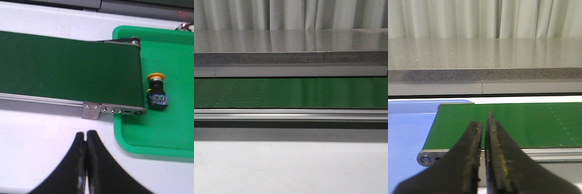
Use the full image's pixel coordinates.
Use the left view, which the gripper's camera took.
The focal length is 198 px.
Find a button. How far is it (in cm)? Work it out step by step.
Position in the image: (156, 91)
Opposite edges: (155, 72), (159, 110)
Apparent span = sqrt((159 - 155)^2 + (110 - 72)^2) = 38 px
Actual span ≈ 8.1 cm
Distance from the camera = focal length * actual span / apparent span = 198 * 8.1 / 38 = 42.2 cm
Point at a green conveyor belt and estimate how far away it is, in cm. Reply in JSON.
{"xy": [46, 66], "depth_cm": 37.8}
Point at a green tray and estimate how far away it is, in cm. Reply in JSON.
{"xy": [183, 133], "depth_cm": 40.0}
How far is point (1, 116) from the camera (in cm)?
38.9
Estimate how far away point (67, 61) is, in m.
0.39
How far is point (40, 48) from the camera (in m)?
0.40
